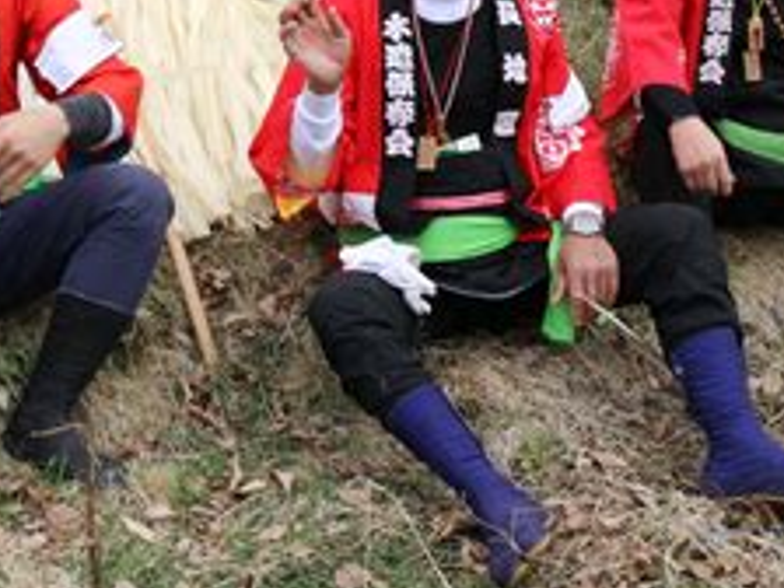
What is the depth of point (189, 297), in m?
4.102
